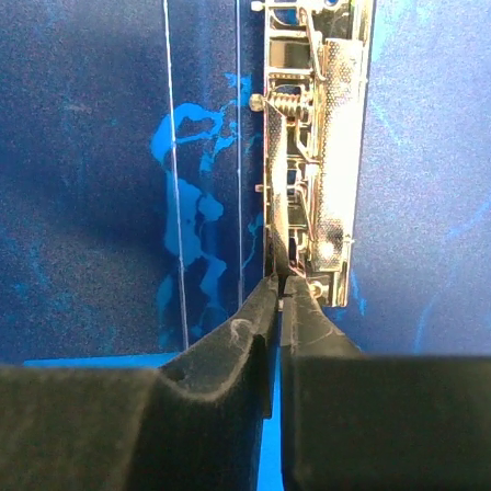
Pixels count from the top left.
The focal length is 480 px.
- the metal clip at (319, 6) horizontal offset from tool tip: 1.2 cm to the right
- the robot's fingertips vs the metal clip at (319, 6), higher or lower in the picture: lower
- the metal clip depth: 12.3 cm
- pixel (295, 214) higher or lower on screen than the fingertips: higher
